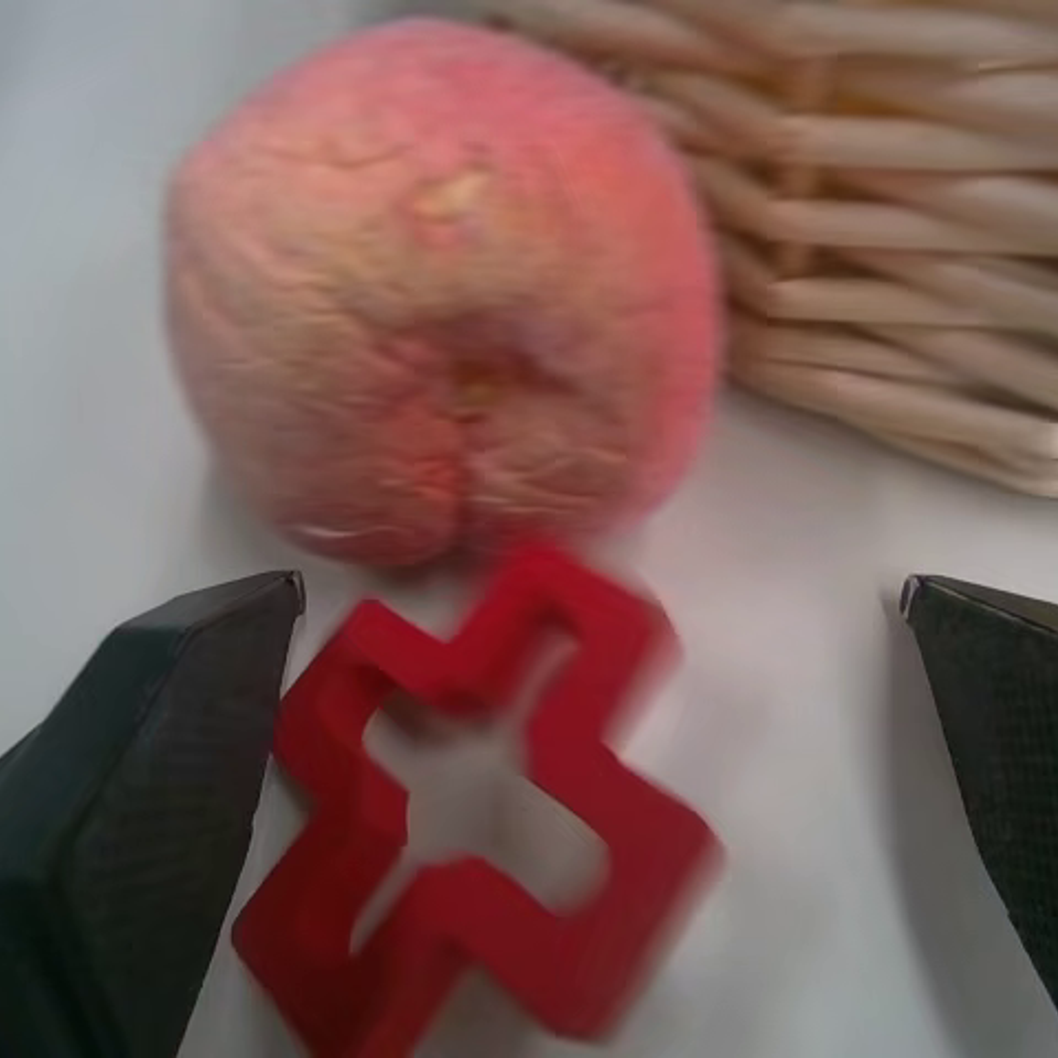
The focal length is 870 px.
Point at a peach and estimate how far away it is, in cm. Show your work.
Location: (446, 325)
Edges: (171, 331), (708, 242)
Apparent span = √((708 - 171)² + (331 - 242)²) = 544 px
Physical span ≈ 5.4 cm
Depth = focal length · physical span / apparent span = 870 · 5.4 / 544 = 8.6 cm
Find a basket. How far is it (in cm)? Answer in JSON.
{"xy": [984, 208], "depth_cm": 9.0}
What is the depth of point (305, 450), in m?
0.087
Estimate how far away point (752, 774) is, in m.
0.099
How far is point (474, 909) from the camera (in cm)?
7.8
